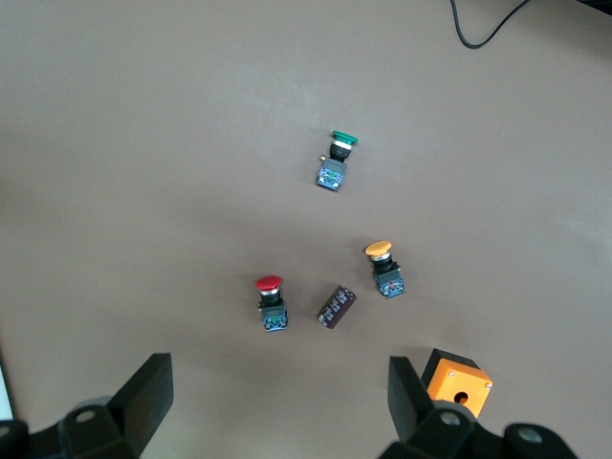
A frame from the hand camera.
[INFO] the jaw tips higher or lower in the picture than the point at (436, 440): higher
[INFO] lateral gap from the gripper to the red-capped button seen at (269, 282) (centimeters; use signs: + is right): -4.3
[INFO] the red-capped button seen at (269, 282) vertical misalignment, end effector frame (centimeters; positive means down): 6.0
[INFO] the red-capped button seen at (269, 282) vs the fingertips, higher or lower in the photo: higher
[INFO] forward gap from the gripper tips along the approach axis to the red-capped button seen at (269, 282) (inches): 14.9
